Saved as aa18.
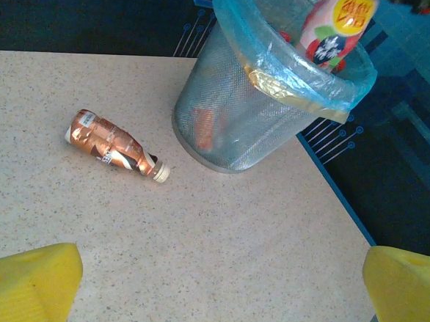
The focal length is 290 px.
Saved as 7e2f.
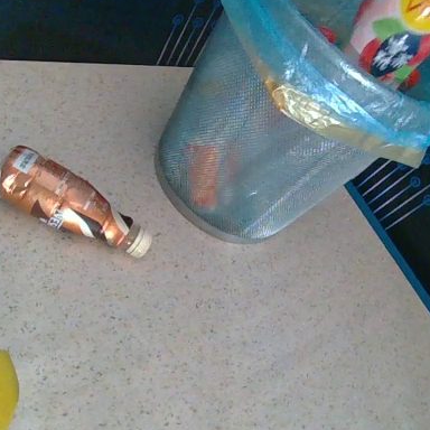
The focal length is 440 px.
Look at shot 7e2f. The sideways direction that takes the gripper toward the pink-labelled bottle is right.
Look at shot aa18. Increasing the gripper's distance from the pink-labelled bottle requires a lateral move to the left.
